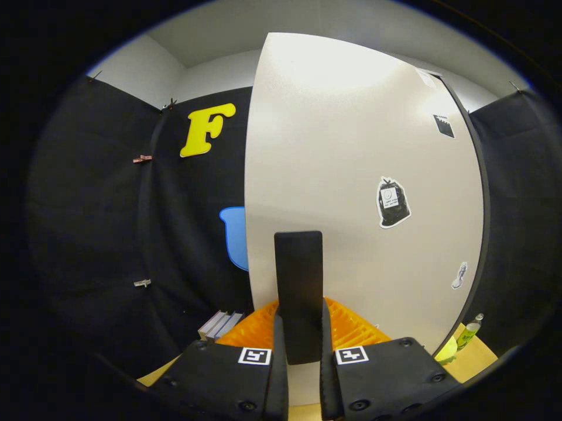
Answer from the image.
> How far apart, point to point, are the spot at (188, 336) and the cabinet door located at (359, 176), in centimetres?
116.5
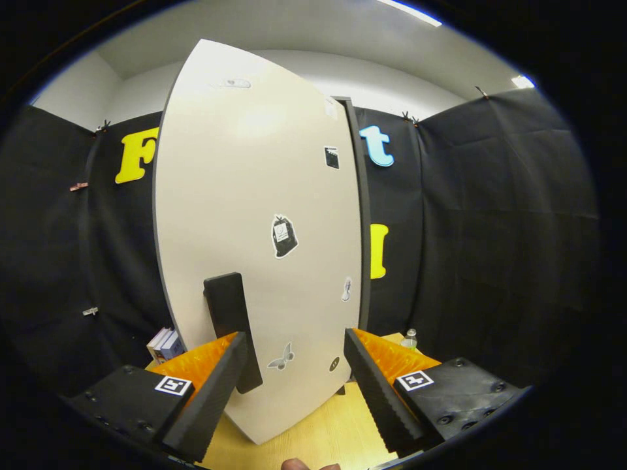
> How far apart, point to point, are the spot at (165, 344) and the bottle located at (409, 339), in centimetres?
83.1
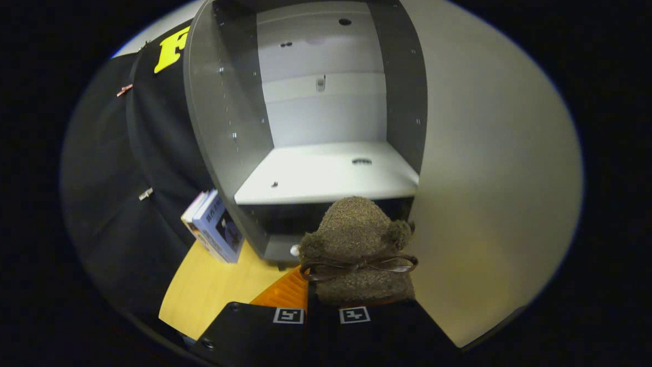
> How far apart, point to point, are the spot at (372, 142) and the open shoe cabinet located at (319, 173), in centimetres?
22.7
